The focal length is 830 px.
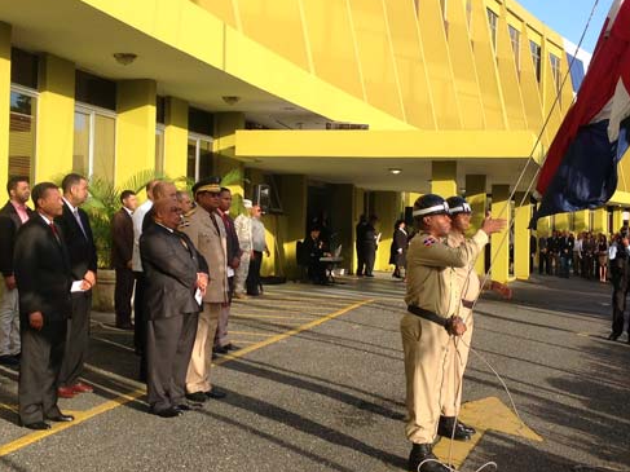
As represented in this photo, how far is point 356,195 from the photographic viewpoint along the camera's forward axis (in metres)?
27.8

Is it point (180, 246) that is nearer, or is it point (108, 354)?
point (180, 246)

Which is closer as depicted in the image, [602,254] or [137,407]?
[137,407]

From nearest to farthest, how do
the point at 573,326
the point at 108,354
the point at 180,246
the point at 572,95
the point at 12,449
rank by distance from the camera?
the point at 12,449 → the point at 180,246 → the point at 108,354 → the point at 573,326 → the point at 572,95

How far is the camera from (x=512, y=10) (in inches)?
1862

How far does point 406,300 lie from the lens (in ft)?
19.7

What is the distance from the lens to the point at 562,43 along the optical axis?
57542 millimetres

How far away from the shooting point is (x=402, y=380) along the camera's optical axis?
8.60 metres

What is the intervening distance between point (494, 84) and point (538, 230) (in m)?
10.7

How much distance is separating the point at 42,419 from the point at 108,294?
6.51 metres

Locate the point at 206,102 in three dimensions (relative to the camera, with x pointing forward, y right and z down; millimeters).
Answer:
(17505, -2296, -2819)

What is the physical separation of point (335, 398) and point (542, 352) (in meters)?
4.41

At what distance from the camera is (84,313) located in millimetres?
7257

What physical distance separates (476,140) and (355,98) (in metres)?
4.31

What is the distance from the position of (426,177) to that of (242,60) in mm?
9264

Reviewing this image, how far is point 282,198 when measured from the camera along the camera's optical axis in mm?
22593

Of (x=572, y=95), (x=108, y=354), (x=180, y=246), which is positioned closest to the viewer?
(x=180, y=246)

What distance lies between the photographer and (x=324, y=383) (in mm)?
8320

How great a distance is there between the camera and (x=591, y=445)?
21.4 ft

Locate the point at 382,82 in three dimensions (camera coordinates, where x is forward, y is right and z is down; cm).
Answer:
(2621, 213, -489)

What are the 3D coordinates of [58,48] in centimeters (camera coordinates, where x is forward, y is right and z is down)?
(1232, -382, -280)

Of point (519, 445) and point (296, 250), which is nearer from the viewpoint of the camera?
point (519, 445)

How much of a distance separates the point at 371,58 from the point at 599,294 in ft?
32.0
